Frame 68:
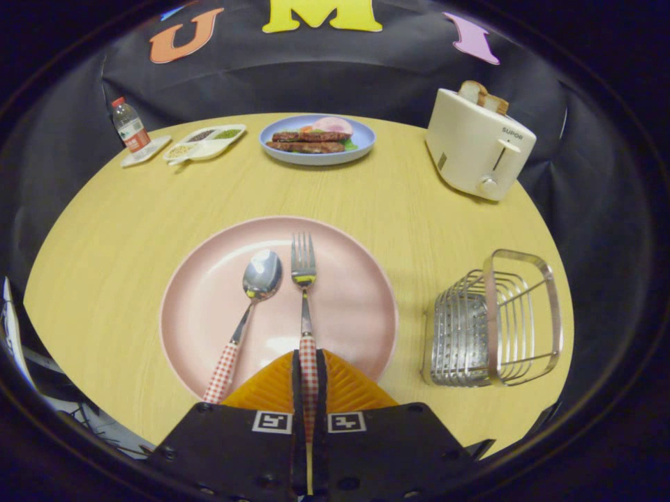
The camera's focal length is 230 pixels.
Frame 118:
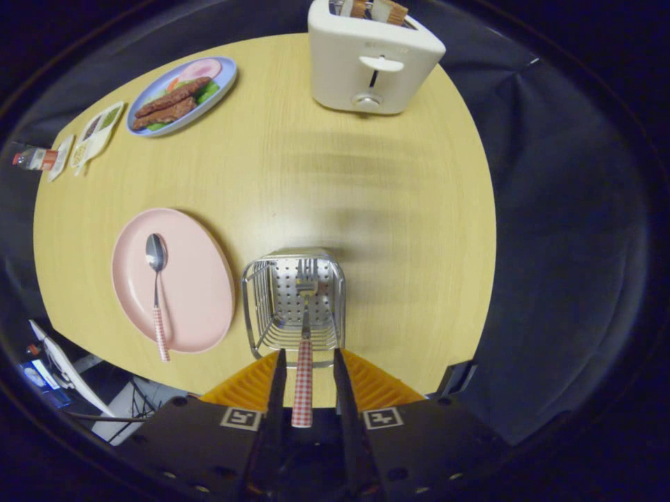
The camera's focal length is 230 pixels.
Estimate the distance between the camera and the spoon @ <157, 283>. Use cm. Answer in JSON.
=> {"result_cm": 22.3}
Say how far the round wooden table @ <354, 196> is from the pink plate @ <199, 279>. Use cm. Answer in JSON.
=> {"result_cm": 21.6}
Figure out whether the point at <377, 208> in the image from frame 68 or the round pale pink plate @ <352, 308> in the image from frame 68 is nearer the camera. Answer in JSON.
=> {"result": "round pale pink plate @ <352, 308> in the image from frame 68"}
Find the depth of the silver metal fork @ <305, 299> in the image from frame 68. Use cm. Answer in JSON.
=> {"result_cm": 18.1}
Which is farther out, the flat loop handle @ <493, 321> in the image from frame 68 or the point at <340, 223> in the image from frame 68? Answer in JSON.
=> {"result": "point at <340, 223> in the image from frame 68"}
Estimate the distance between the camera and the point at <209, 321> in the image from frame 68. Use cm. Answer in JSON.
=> {"result_cm": 16.2}
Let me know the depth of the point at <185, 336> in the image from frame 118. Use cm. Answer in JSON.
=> {"result_cm": 23.2}
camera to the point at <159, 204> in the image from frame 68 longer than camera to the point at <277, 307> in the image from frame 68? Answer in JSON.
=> {"result": true}
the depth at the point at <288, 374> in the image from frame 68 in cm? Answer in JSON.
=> {"result_cm": 10.3}
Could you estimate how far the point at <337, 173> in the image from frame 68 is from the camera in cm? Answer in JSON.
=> {"result_cm": 31.9}
